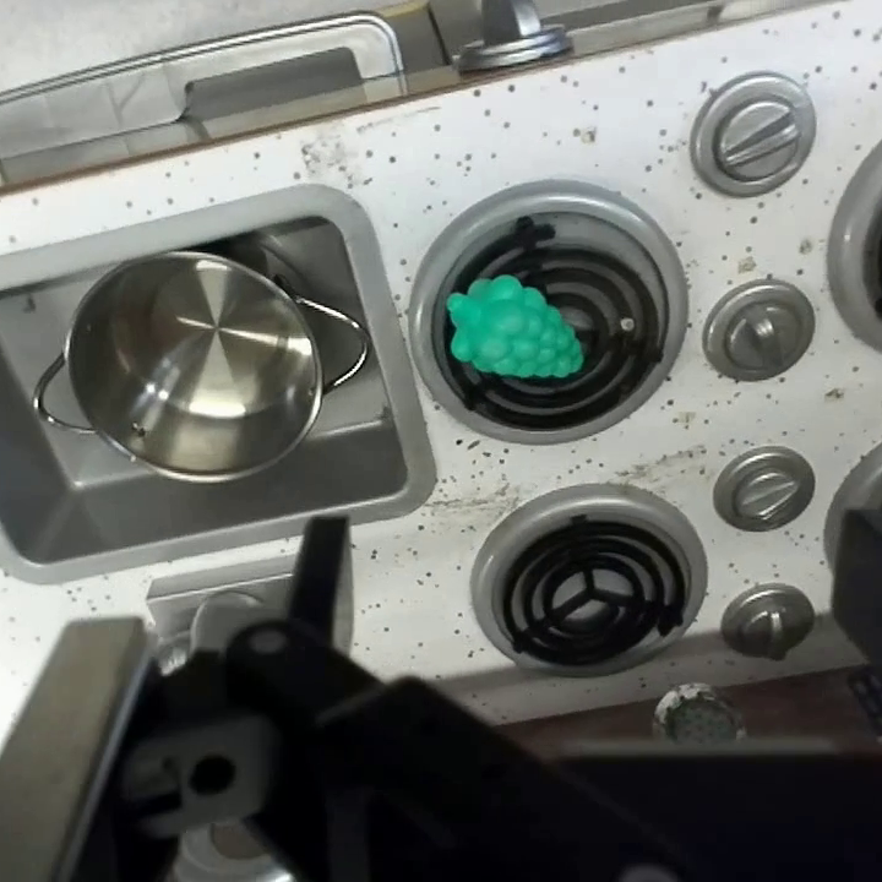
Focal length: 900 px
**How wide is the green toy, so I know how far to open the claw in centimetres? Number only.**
5.4

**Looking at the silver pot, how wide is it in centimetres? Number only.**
13.0

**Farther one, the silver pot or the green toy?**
silver pot

